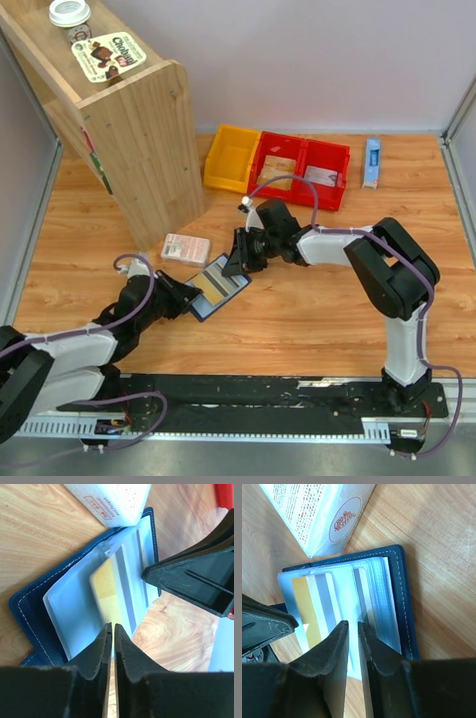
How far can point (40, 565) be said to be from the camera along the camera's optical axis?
125 millimetres

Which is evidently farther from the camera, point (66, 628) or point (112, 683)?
point (112, 683)

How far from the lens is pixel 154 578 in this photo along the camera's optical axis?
188 mm

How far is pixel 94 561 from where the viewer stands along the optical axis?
0.152 m

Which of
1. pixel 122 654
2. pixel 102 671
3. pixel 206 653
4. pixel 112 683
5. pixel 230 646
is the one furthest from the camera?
pixel 230 646

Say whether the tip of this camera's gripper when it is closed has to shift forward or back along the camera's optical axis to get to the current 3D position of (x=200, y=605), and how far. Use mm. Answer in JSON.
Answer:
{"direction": "forward", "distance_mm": 43}

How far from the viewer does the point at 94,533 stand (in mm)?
157

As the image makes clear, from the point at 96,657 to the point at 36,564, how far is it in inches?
2.72

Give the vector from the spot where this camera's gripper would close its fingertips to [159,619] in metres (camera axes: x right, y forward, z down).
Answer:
(0.060, 0.138, 0.006)

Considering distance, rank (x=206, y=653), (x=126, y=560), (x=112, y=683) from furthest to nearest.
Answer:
(x=206, y=653) → (x=112, y=683) → (x=126, y=560)

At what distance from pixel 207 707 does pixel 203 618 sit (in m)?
0.511

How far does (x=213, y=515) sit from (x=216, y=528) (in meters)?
0.240

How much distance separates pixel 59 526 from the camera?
0.131 metres

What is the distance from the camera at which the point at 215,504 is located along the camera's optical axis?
0.415 m

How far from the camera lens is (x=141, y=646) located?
0.255 metres

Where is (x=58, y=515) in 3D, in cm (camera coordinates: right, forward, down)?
(-3.6, 12.9, -5.2)

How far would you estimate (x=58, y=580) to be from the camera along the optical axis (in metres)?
0.130

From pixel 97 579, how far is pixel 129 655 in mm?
68

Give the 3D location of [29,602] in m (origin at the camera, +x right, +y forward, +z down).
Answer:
(-0.050, 0.118, 0.001)

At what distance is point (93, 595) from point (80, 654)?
70mm

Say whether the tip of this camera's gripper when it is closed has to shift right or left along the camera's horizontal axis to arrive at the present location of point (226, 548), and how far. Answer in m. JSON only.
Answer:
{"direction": "right", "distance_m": 0.095}

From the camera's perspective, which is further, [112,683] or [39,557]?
[112,683]

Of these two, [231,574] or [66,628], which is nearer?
[66,628]

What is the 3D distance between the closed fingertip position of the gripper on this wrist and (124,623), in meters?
0.038

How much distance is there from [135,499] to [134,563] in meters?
0.057

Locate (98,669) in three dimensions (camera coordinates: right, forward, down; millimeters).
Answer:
(-6, 72, 24)

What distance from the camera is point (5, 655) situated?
11.6 centimetres
